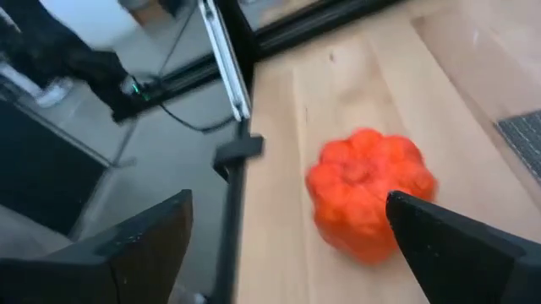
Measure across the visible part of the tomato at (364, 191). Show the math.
True size ≈ 7.7 cm
Edge pixels: (326, 242), (404, 138)
Size in the image = √((404 - 326)² + (242 - 138)²) = 130 px
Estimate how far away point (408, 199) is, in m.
0.096
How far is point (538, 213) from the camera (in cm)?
15.2
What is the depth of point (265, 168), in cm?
26.8
